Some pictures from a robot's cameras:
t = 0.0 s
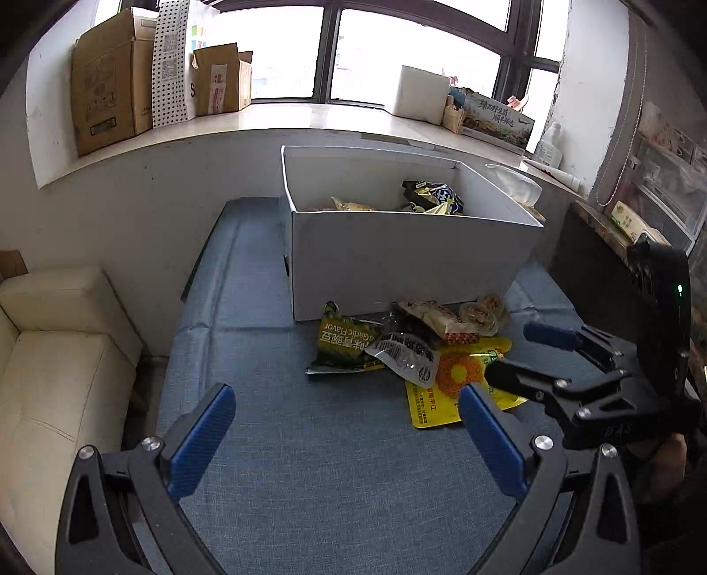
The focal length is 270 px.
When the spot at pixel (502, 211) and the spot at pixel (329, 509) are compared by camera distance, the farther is the spot at pixel (502, 211).
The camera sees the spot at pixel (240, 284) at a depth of 29.2 centimetres.
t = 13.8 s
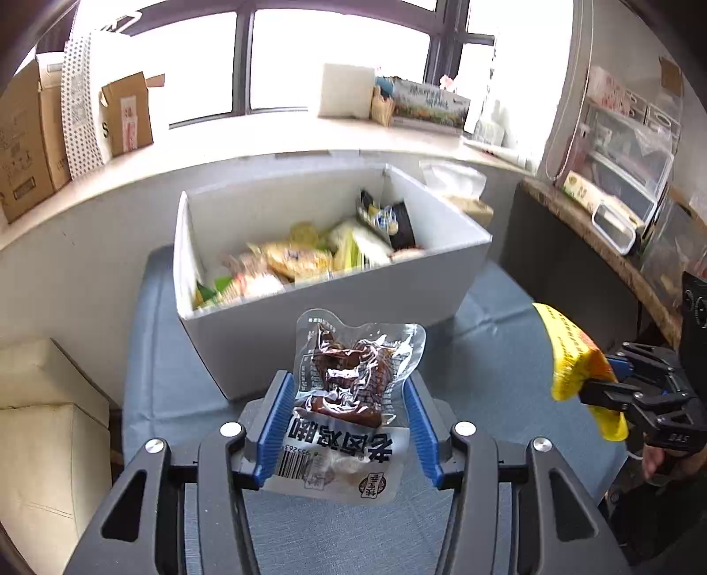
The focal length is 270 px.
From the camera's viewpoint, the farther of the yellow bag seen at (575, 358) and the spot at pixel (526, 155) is the spot at pixel (526, 155).
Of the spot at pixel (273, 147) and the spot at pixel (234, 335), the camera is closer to the spot at pixel (234, 335).
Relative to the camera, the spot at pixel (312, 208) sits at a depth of 36.7 centimetres.
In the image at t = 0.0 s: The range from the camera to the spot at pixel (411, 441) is 19.8 centimetres.
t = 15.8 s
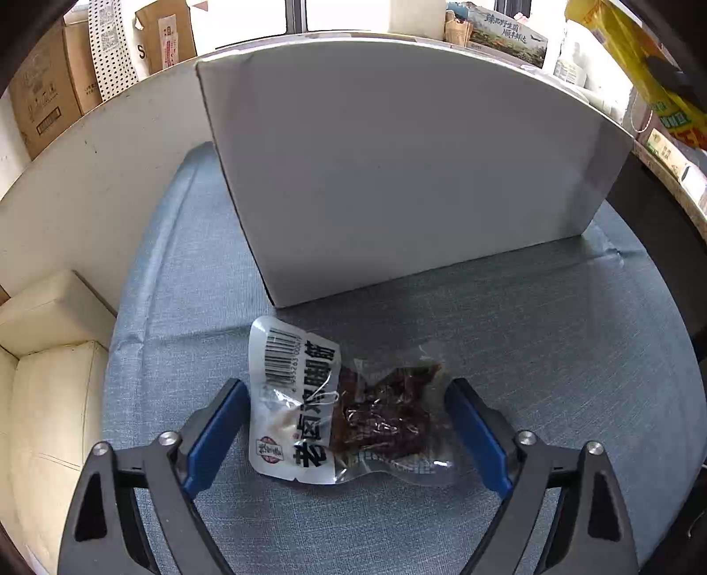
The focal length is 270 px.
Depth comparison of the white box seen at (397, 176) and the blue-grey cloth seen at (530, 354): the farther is the blue-grey cloth.
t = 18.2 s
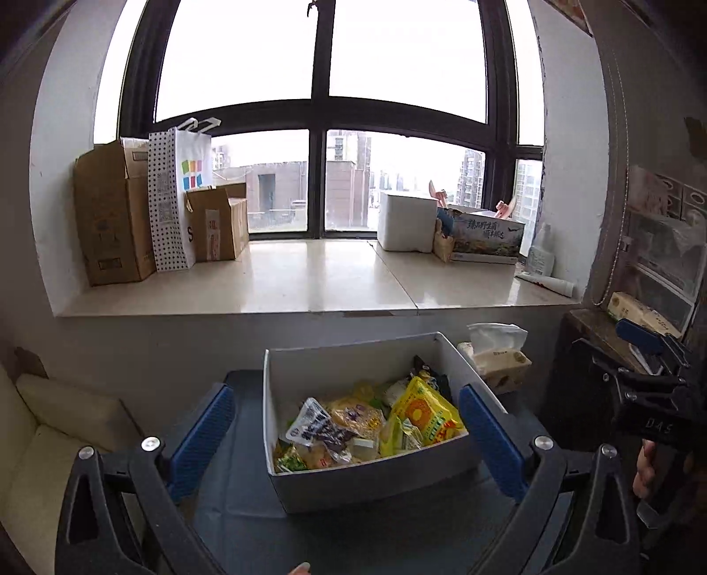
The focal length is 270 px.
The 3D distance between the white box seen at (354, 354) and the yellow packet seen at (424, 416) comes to 14.4 centimetres.
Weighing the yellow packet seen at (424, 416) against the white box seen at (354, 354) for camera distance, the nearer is the yellow packet.
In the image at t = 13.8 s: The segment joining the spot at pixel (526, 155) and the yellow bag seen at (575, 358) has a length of 74.7 centimetres.
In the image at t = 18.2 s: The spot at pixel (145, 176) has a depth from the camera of 50.5 centimetres.
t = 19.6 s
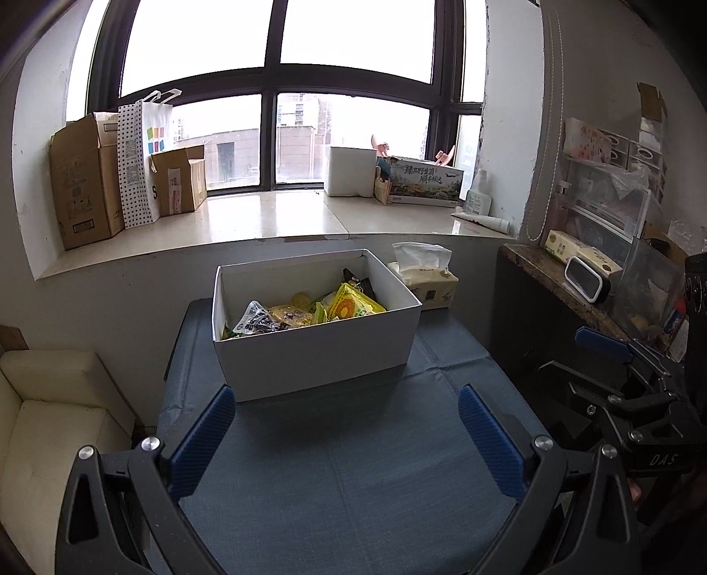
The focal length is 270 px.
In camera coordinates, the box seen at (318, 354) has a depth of 35.5 centimetres.
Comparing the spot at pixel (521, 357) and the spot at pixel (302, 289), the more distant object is the spot at pixel (521, 357).
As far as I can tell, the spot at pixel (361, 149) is 79.6 centimetres from the camera.
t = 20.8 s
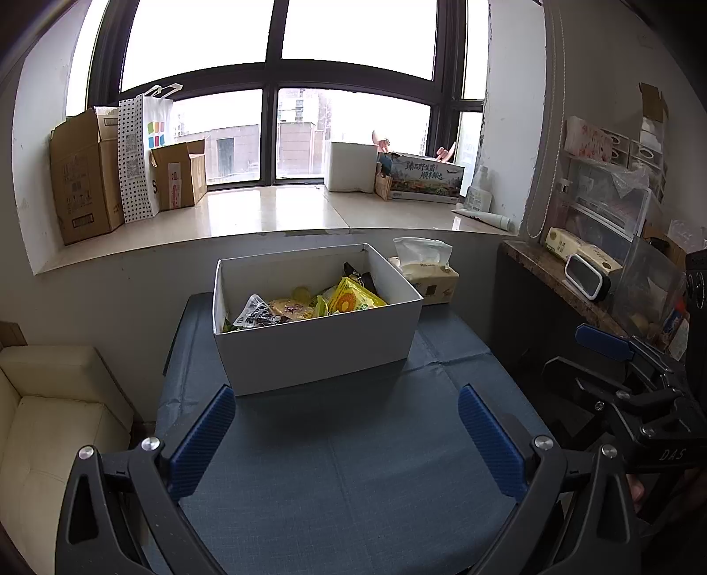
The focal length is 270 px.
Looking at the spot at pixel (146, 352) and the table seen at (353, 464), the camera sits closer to the table seen at (353, 464).
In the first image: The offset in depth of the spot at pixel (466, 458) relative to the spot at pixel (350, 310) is -8.5 centimetres.
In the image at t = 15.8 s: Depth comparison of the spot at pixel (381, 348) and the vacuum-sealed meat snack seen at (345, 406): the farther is the spot at pixel (381, 348).
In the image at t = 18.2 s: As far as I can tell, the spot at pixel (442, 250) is 76.6 centimetres from the camera.
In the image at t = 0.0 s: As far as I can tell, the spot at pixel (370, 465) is 18.2 centimetres from the camera.
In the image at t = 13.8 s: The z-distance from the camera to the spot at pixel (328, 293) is 20.0 centimetres.
